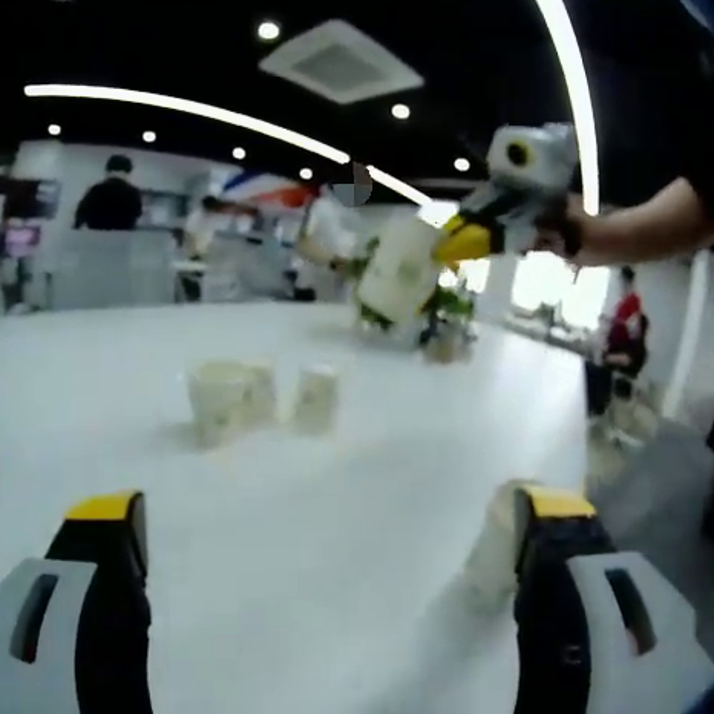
**Question:** What gripper opening do I need for the white paper cup at [316, 400]? Report lengths in cm. A rough figure will do. Leave out the unit.
**Answer:** 5

**Question:** Could you tell me how long the white paper cup at [316, 400] is in the real world? Report lengths in cm. A rough figure will do. Leave out the unit.
**Answer:** 9

